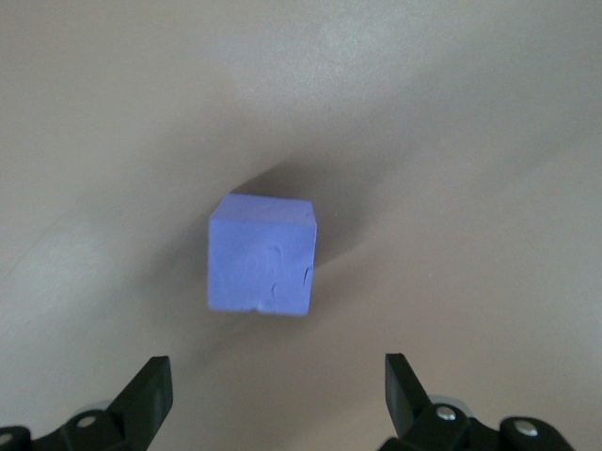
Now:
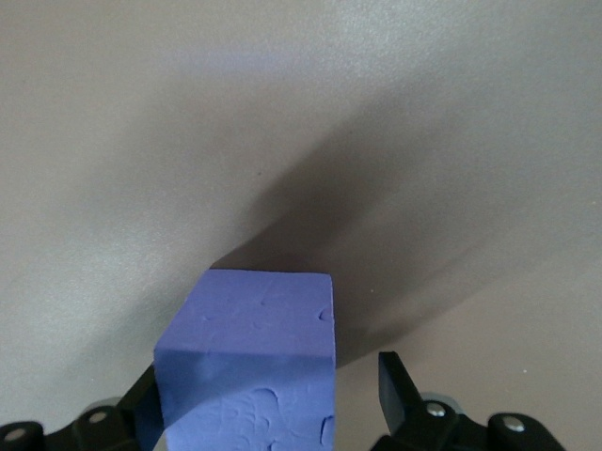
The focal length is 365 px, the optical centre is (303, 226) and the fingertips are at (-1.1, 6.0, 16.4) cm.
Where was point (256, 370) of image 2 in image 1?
[271, 234]
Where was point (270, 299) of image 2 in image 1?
[274, 206]
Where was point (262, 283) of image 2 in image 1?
[267, 201]
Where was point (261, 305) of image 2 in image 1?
[268, 210]
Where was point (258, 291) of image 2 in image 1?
[265, 205]
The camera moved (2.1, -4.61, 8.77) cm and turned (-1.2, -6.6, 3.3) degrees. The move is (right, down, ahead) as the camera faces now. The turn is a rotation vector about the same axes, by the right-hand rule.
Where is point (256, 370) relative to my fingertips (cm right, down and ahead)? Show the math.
Same point in image 1: (271, 234)
Lens distortion: small
Without the rotation = (271, 234) rotated by (1.2, 6.6, -3.3) degrees = (313, 227)
Shift in y = 227 - 370 = -143 px
Pixels from centre = 227 - 226 = 1 px
Depth = (focal length * move down - pixels from centre * move ahead) / shift = (365 * (-4.61) - 1 * 8.77) / (-143) = (-1682.65 - 8.77) / (-143) = -1691.42 / (-143) = 11.8 cm
Right of the camera = (x - centre x) * depth / focal length = (256 - 303) * 11.8 / 365 = -1.5 cm
Down from the camera = (y - centre y) * depth / focal length = (370 - 226) * 11.8 / 365 = 4.7 cm
Offset = (right, down, depth) - fingertips = (-1.5, 4.7, 11.8) - (-1.1, 6.0, 16.4) = (-0.4, -1.3, -4.6) cm
Between the fingers? no
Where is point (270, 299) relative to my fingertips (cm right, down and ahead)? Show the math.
Same point in image 1: (274, 206)
Lens distortion: small
Without the rotation = (274, 206) rotated by (1.2, 6.6, -3.3) degrees = (315, 199)
Shift in y = 199 - 299 = -100 px
Pixels from centre = 199 - 226 = -27 px
Depth = (focal length * move down - pixels from centre * move ahead) / shift = (365 * (-4.61) - (-27) * 8.77) / (-100) = (-1682.65 - (-236.79)) / (-100) = -1445.86 / (-100) = 14.5 cm
Right of the camera = (x - centre x) * depth / focal length = (270 - 303) * 14.5 / 365 = -1.3 cm
Down from the camera = (y - centre y) * depth / focal length = (299 - 226) * 14.5 / 365 = 2.9 cm
Offset = (right, down, depth) - fingertips = (-1.3, 2.9, 14.5) - (-1.1, 6.0, 16.4) = (-0.2, -3.1, -1.9) cm
Between the fingers? no
